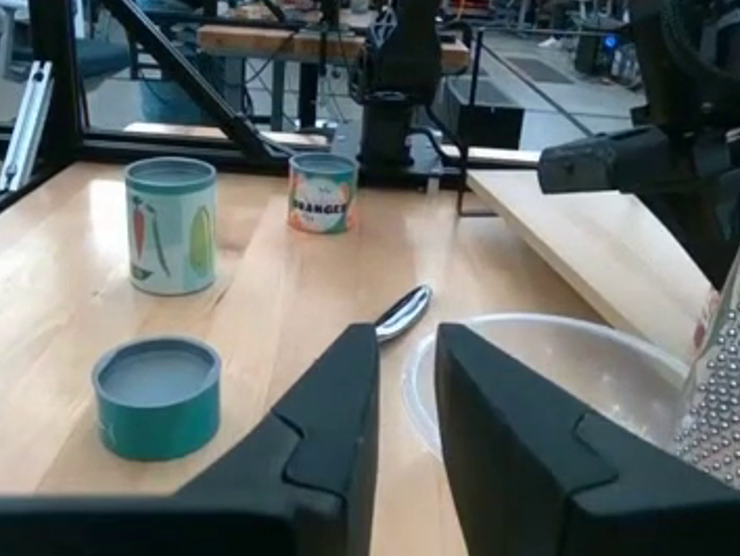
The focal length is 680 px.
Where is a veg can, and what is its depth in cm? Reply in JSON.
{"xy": [172, 182], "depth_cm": 47.1}
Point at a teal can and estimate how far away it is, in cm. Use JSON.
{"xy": [320, 203], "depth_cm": 60.4}
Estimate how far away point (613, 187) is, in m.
0.289
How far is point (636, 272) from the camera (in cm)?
46.8
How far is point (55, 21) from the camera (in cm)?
71.0
